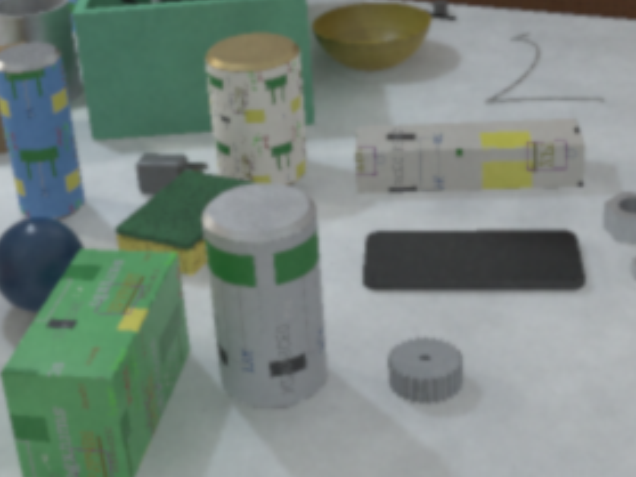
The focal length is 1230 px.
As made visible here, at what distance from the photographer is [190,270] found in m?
0.875

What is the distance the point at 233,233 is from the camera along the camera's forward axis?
26.94 inches

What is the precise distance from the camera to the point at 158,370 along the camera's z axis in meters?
0.730

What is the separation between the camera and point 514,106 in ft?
3.605

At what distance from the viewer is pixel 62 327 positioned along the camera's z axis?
69.4 cm

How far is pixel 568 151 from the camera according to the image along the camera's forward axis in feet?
3.105

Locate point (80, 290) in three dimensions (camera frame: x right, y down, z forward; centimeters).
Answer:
(-14.1, 3.1, 72.7)

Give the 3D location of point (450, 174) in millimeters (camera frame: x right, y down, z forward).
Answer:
(101, -50, 961)

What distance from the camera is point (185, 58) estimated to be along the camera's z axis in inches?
41.53

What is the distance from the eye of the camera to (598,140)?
3.379ft

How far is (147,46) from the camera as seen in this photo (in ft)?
3.439

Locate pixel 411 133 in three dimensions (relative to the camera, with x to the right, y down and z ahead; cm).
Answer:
(7.3, -8.3, 97.8)

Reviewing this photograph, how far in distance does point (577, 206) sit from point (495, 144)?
0.076 meters
